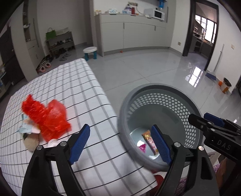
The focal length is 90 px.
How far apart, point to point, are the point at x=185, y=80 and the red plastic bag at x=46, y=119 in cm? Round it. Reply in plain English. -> The distance is about 155 cm.
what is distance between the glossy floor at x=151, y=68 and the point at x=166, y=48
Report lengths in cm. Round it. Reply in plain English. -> I'd say 161 cm.
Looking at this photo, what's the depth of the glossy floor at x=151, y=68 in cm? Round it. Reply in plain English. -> Estimated at 129 cm.
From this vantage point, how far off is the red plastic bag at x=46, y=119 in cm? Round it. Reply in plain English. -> That's 16 cm.
